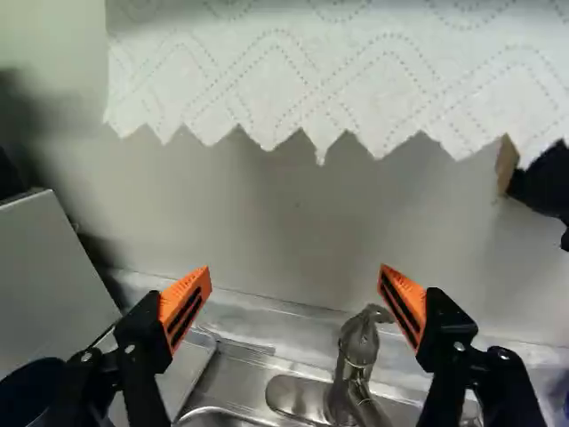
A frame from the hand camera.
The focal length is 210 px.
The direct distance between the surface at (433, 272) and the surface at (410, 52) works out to 32cm.
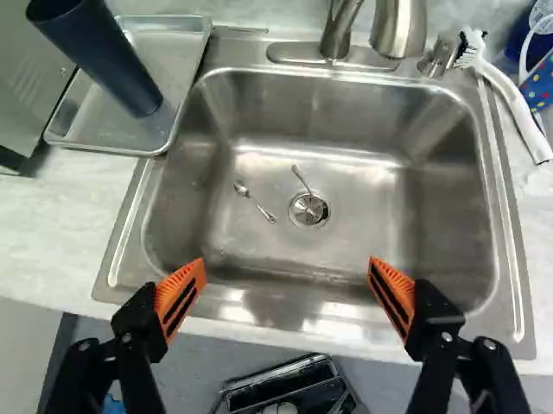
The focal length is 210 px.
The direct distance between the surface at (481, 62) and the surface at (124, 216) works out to 69cm.
